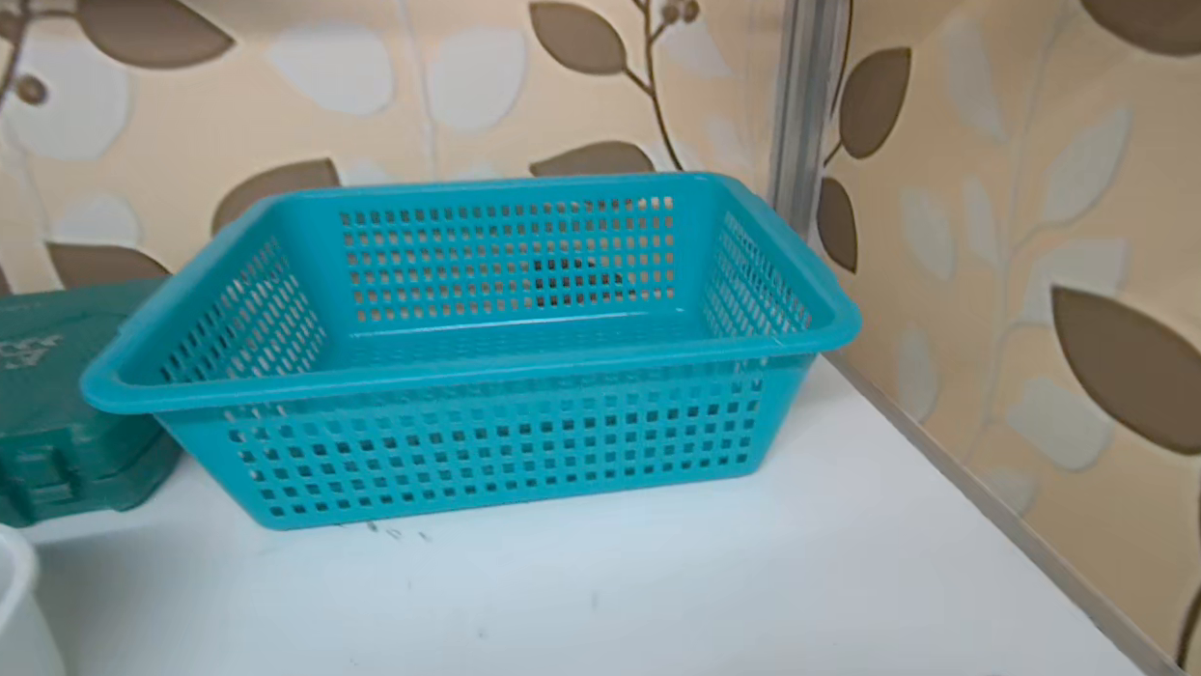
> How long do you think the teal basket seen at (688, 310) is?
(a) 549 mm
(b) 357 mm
b
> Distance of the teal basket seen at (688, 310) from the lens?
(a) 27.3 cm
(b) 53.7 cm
b
